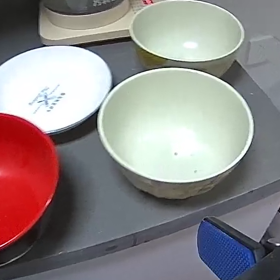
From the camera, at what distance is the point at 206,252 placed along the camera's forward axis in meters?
0.125

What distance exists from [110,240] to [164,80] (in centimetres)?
18.2

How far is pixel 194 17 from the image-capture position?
0.513m

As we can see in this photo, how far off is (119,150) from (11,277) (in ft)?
0.575

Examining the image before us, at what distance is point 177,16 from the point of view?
0.515m

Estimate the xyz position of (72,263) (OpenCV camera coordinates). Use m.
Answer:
(-0.067, 0.129, 0.359)

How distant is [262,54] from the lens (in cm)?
100.9

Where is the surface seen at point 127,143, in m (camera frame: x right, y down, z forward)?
(-0.014, 0.004, 0.398)

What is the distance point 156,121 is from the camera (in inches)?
16.50

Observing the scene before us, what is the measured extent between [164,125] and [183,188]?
121mm

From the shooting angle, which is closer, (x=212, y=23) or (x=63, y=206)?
(x=63, y=206)

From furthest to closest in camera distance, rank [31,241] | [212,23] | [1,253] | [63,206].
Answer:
[212,23] > [63,206] > [31,241] > [1,253]

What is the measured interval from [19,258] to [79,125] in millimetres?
183

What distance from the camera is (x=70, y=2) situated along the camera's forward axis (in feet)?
1.701

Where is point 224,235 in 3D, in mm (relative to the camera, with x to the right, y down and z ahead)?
(28, 30, 113)

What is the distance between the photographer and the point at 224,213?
39.6cm

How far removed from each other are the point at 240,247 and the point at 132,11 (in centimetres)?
54.0

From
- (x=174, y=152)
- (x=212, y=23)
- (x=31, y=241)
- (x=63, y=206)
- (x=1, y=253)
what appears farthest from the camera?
(x=212, y=23)

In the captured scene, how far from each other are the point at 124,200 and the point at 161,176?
49 millimetres

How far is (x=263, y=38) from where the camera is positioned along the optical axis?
0.969 m

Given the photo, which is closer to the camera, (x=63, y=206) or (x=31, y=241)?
(x=31, y=241)

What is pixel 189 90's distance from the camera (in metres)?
0.405

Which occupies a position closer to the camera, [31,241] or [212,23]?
[31,241]
